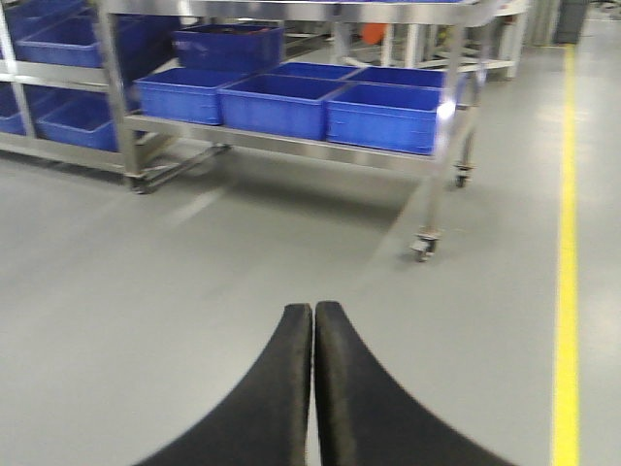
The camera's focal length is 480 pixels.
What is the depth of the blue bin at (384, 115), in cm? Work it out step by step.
Real size ≈ 41.4 cm
Endpoints: (328, 109), (436, 122)
Size in pixels = sqrt((436 - 328)^2 + (122 - 109)^2) = 109 px
Depth = focal length * real size / size in pixels = 480 * 41.4 / 109 = 182.3 cm
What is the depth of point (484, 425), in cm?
119.2
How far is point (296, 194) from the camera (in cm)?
238.0
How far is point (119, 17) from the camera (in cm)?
215.6
